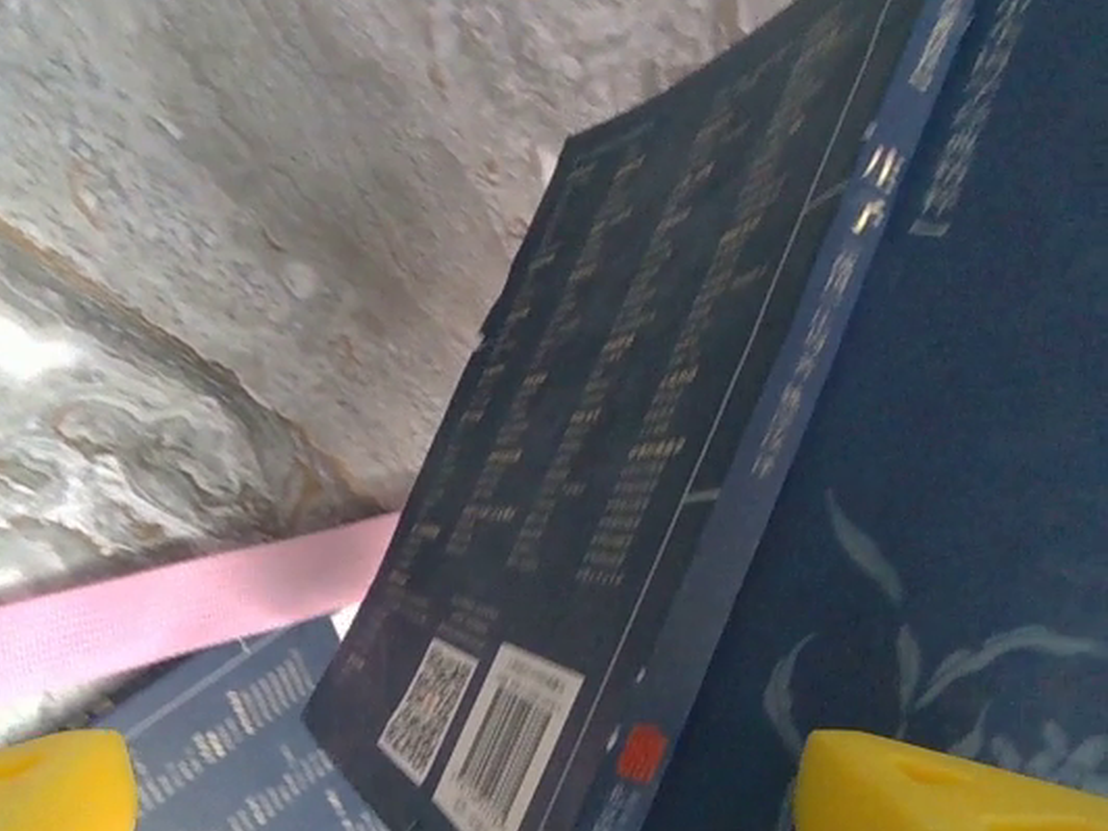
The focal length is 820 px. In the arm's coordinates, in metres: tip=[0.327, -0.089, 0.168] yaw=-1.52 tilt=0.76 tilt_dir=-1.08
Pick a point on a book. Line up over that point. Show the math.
Book: pixel (505, 698)
Where the gripper would land: (71, 540)
Error right in the image ≈ 0.027 m
Error up in the image ≈ -0.006 m
Image right, in the arm's axes = (cos(yaw), sin(yaw)) = (cos(-1.52), sin(-1.52)) = (0.051, -0.999)
Image up, in the arm's axes = (-sin(yaw), cos(yaw)) = (0.999, 0.051)
Move = error right × image right + error up × image up = 0.027 × (0.051, -0.999) + (-0.006) × (0.999, 0.051) = (-0.005, -0.027) m
Target = tip + move = (0.327, -0.089) + (-0.005, -0.027) = (0.322, -0.116) m
Length of the move = √((-0.005)² + (-0.027)²) = 0.027 m
Lined up already (within 0.02 m)? 0.027 ≥ 0.02, so no
